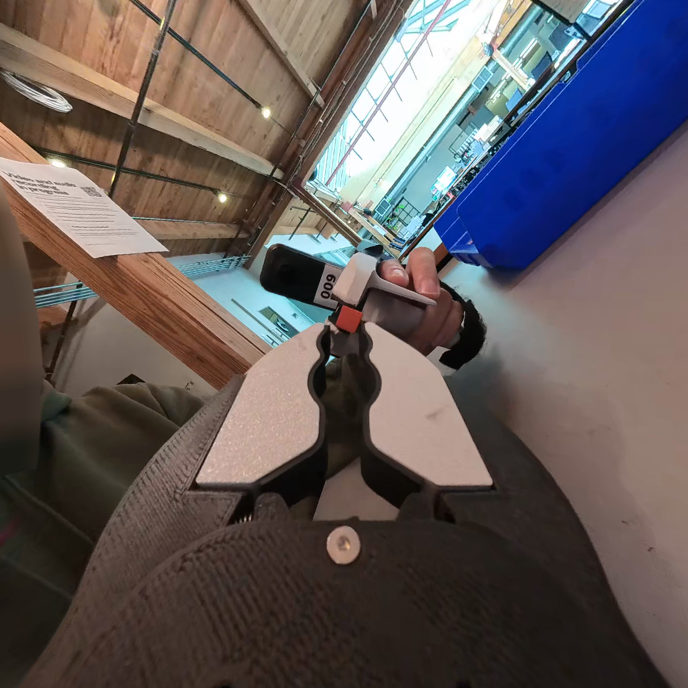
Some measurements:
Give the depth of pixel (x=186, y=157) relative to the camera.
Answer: 3.44 metres
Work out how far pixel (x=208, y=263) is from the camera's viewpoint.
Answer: 4.61 metres
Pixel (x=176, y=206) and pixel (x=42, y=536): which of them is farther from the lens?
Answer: Pixel (x=176, y=206)
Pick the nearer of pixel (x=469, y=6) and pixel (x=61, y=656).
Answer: Pixel (x=61, y=656)
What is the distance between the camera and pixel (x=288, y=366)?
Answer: 0.10 metres
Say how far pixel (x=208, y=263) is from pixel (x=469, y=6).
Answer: 5.76 metres
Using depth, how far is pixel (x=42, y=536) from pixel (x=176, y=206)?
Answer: 4.62 metres
